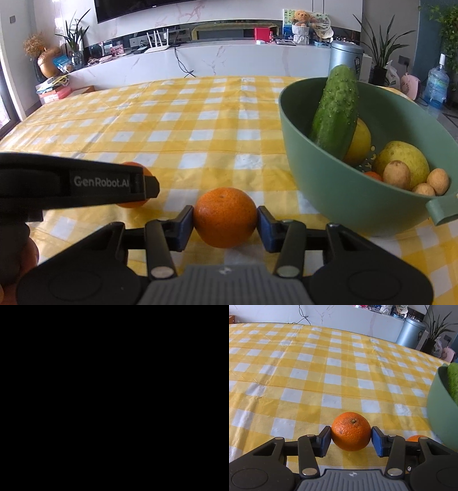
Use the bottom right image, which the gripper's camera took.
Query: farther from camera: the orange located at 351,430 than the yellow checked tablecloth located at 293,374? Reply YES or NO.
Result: NO
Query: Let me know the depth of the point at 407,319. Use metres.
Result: ~1.304 metres
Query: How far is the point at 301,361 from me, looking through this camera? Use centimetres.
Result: ~28.1 centimetres
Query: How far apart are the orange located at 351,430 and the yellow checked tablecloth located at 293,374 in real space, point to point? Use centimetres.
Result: ~16.8 centimetres
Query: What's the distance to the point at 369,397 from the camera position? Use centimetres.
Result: ~24.9 centimetres
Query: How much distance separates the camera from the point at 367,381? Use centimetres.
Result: ~28.2 centimetres
